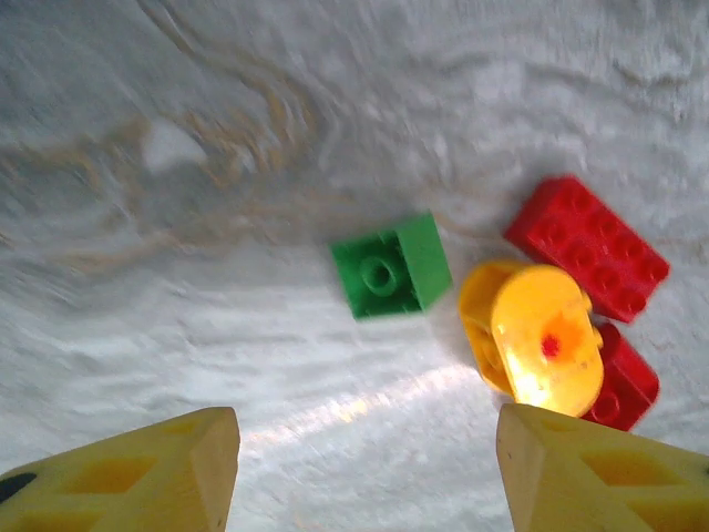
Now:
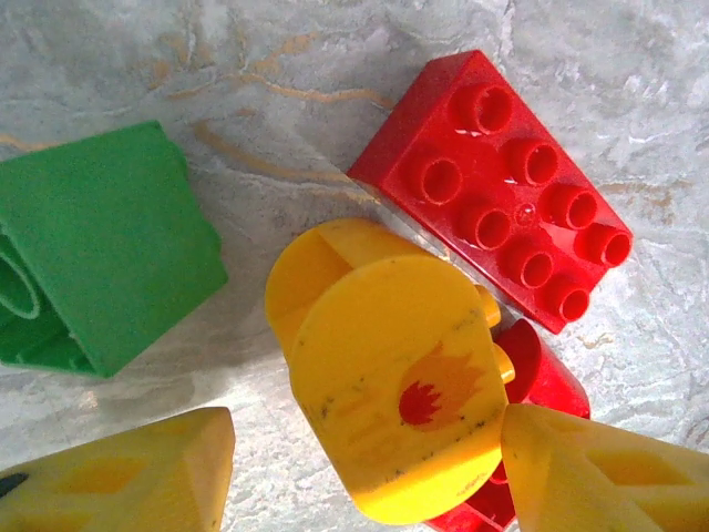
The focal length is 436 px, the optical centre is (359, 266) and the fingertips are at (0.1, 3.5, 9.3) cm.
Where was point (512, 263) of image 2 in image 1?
[597, 279]
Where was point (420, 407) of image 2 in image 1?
[551, 347]
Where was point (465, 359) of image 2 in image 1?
[574, 324]
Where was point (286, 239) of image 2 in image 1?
[472, 268]
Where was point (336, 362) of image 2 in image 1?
[512, 317]
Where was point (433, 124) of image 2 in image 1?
[552, 208]
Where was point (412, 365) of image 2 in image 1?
[547, 322]
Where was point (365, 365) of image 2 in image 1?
[524, 319]
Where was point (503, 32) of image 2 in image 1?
[581, 160]
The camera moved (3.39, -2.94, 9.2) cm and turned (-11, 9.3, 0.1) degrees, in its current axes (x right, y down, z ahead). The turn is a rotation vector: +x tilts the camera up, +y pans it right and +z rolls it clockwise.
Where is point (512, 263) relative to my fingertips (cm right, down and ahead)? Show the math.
Match in image 1: (597, 279)
Lens distortion: small
Corrected for the turn = (597, 279) rotated by (11, -9.3, -0.1) degrees = (514, 196)
Shift in y = 196 - 263 = -67 px
Pixels from centre = 196 - 266 = -70 px
Depth = (focal length * move down - pixels from centre * move ahead) / shift = (436 * (-2.94) - (-70) * 9.2) / (-67) = (-1281.84 - (-644)) / (-67) = -637.84 / (-67) = 9.5 cm
Right of the camera = (x - centre x) * depth / focal length = (512 - 359) * 9.5 / 436 = 3.3 cm
Down from the camera = (y - centre y) * depth / focal length = (263 - 266) * 9.5 / 436 = -0.1 cm
From the fingertips = (right, down, depth) - fingertips = (3.3, -0.1, 9.5) - (0.1, 3.5, 9.3) = (3.2, -3.6, 0.2) cm
Is that point where the fingertips would close? no
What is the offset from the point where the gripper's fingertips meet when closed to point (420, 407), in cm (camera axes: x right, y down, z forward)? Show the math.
Match in image 1: (551, 347)
Lens distortion: small
Corrected for the turn = (551, 347) rotated by (11, -9.3, -0.1) degrees = (469, 260)
Shift in y = 260 - 407 = -147 px
Pixels from centre = 260 - 266 = -6 px
Depth = (focal length * move down - pixels from centre * move ahead) / shift = (436 * (-2.94) - (-6) * 9.2) / (-147) = (-1281.84 - (-55.2)) / (-147) = -1226.64 / (-147) = 8.3 cm
Right of the camera = (x - centre x) * depth / focal length = (420 - 359) * 8.3 / 436 = 1.2 cm
Down from the camera = (y - centre y) * depth / focal length = (407 - 266) * 8.3 / 436 = 2.7 cm
From the fingertips = (right, down, depth) - fingertips = (1.2, 2.7, 8.3) - (0.1, 3.5, 9.3) = (1.1, -0.8, -1.0) cm
Is that point where the fingertips would close? maybe
